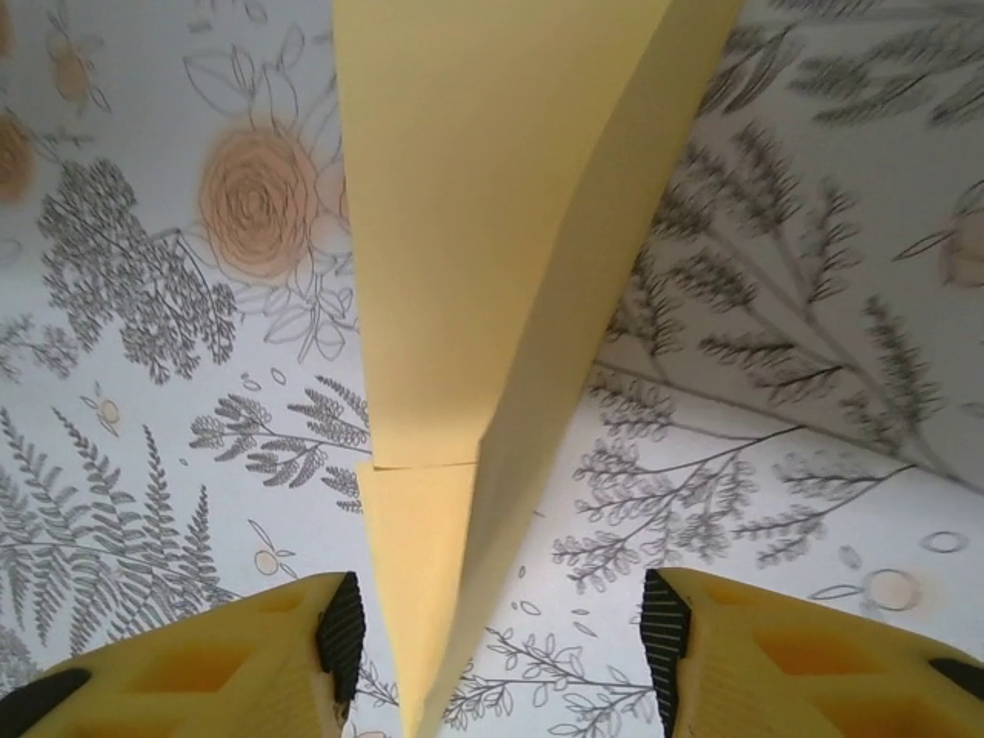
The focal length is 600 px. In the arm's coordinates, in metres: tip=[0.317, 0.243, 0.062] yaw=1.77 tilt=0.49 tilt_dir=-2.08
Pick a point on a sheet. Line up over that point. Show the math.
Sheet: at (179, 342)
Spot straight below the gripper: (582, 495)
Gap right in the image ≈ -0.122 m
Gap up in the image ≈ 0.035 m
Image right, in the arm's axes = (cos(yaw), sin(yaw)) = (cos(1.77), sin(1.77)) = (-0.198, 0.980)
Image up, in the arm's axes = (-sin(yaw), cos(yaw)) = (-0.980, -0.198)
Move = gap right × image right + gap up × image up = -0.122 × (-0.198, 0.980) + 0.035 × (-0.980, -0.198) = (-0.010, -0.126) m
New position = tip + move = (0.317, 0.243) + (-0.010, -0.126) = (0.307, 0.117) m
Distance to move = √((-0.010)² + (-0.126)²) = 0.126 m
Lined up before moving (within 0.02 m)? 0.126 ≥ 0.02, so no
